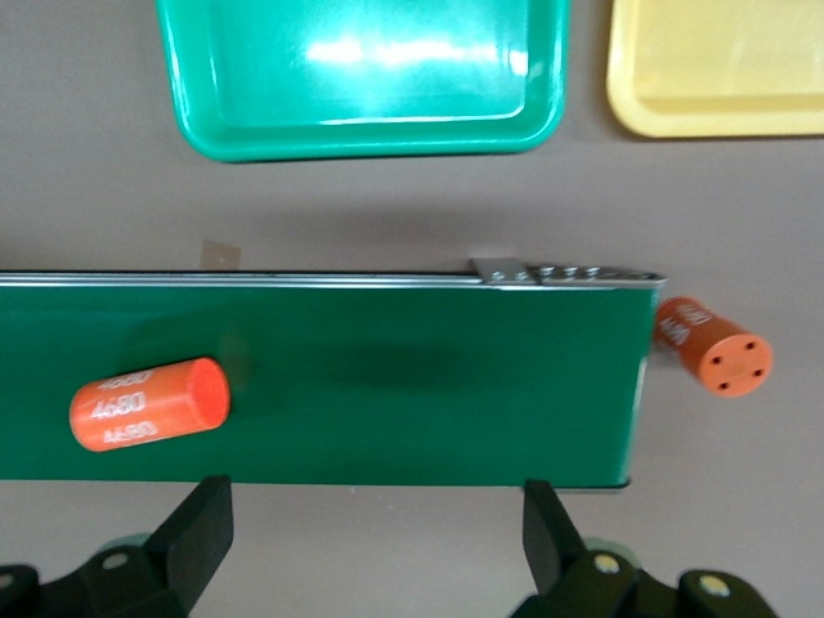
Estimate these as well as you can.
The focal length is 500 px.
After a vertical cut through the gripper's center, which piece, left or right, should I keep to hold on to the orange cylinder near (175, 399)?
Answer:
Left
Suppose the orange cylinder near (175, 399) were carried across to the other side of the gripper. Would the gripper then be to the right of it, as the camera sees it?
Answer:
No
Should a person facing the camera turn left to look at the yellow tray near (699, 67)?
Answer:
Yes
